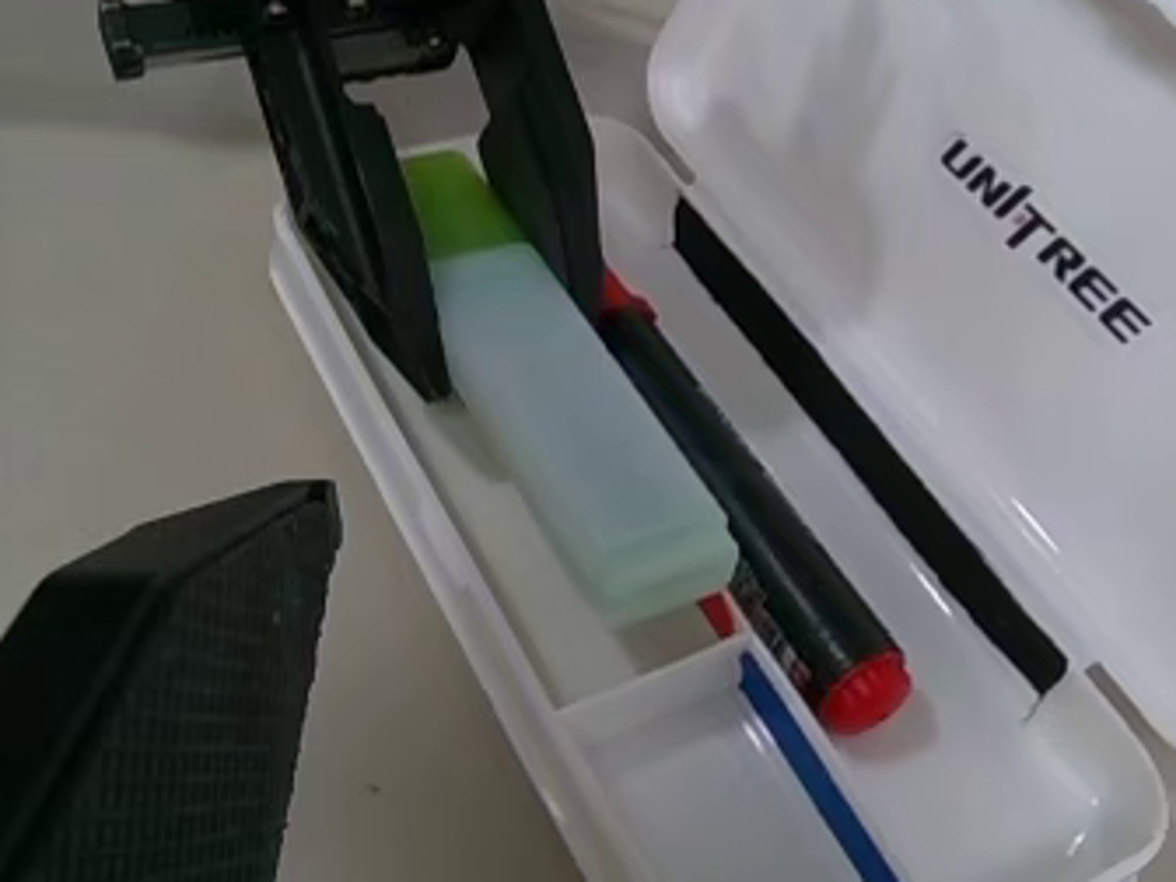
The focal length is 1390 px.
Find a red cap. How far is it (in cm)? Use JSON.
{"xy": [869, 691], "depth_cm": 23.2}
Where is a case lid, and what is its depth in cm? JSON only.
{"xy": [1086, 260], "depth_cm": 25.4}
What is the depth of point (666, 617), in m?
0.247
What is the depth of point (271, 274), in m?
0.280
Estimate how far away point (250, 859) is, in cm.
8.3
